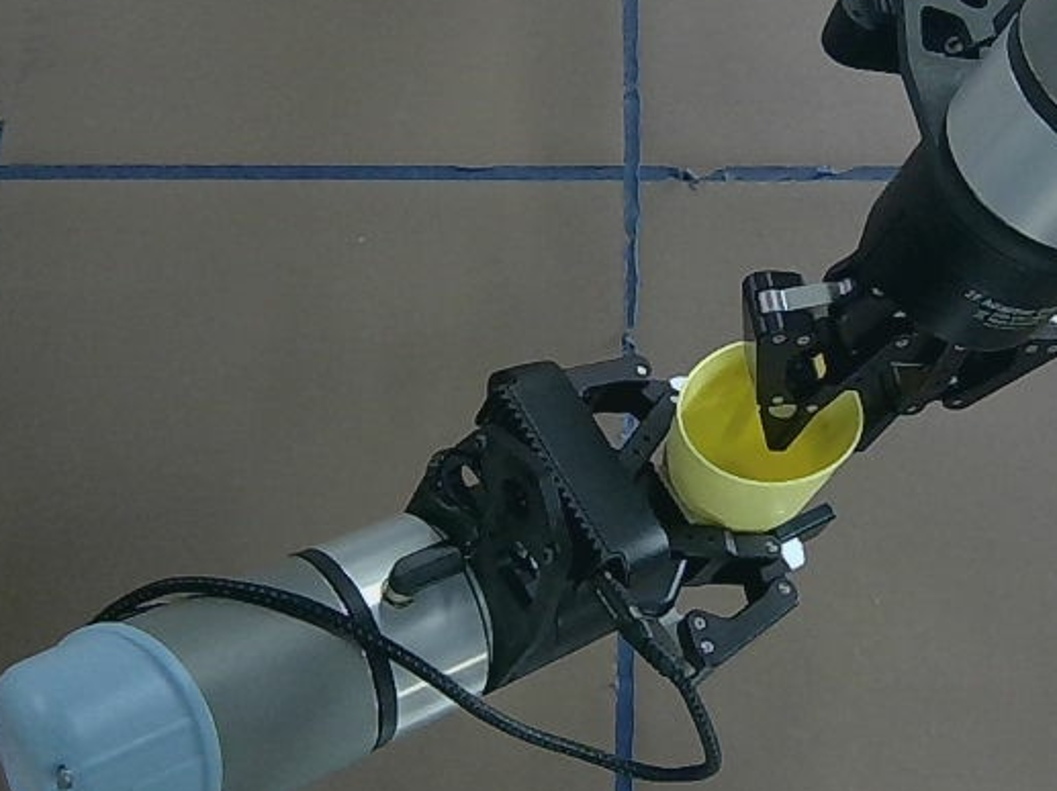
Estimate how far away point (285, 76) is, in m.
0.923
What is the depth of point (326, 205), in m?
0.891
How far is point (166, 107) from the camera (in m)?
0.908
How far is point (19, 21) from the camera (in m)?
0.933
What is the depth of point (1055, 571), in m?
0.810
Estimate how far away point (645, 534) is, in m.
0.474
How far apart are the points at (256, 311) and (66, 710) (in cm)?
45.6
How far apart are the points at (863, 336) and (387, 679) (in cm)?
21.1
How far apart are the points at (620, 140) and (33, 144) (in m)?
0.369
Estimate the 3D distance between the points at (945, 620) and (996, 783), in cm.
9.0
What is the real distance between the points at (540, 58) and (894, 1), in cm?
45.3
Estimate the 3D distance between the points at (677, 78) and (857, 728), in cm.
41.8
